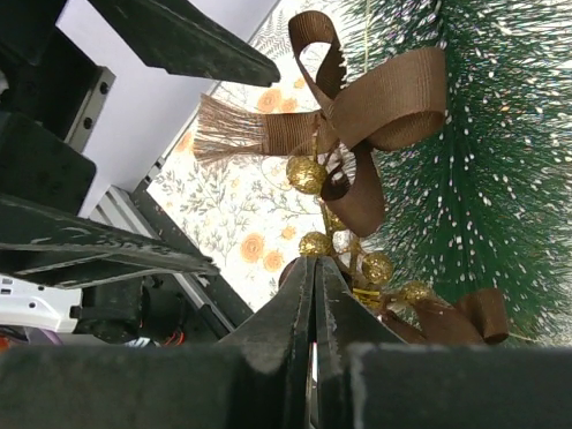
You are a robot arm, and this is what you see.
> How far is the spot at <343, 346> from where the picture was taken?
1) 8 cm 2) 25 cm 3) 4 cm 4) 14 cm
1
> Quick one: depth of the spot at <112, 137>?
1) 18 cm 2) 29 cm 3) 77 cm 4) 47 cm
3
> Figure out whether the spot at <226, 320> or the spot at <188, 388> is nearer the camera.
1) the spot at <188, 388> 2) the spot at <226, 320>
1
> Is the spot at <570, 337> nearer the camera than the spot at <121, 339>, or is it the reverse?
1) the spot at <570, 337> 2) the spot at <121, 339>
1
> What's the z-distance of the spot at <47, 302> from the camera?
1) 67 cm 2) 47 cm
2
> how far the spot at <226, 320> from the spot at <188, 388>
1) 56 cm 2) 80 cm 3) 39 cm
1
